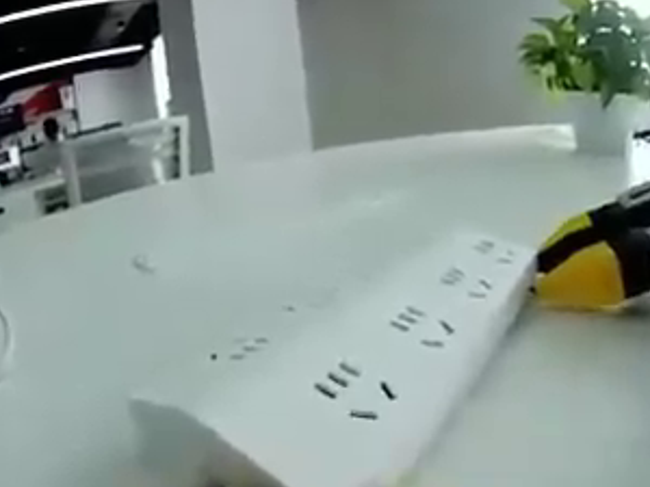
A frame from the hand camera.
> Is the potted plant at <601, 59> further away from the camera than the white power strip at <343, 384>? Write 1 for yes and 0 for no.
1
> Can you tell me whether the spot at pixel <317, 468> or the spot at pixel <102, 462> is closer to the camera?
The spot at pixel <317, 468>
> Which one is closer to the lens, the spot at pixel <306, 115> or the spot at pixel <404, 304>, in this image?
The spot at pixel <404, 304>
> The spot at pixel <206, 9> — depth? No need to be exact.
Approx. 2.39 metres
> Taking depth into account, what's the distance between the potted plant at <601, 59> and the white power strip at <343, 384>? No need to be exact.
Approx. 0.89 metres
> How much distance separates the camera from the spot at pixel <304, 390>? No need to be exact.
Approx. 0.12 metres
